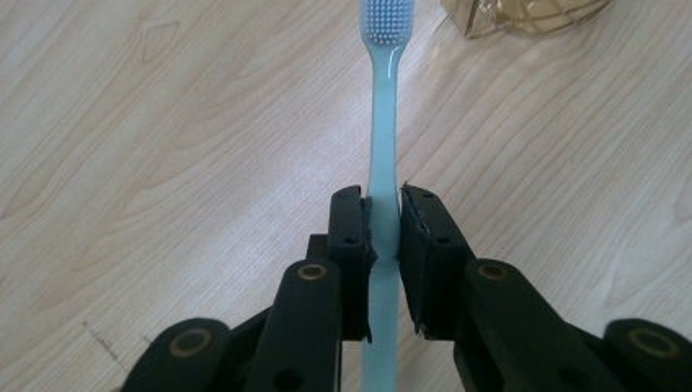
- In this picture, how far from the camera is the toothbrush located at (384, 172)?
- approximately 10.1 centimetres
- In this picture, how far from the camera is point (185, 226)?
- approximately 20.0 centimetres
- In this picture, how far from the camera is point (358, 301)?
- approximately 7.9 centimetres
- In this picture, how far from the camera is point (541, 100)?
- approximately 18.7 centimetres
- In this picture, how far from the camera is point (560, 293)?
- approximately 18.2 centimetres
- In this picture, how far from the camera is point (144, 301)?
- approximately 20.0 centimetres
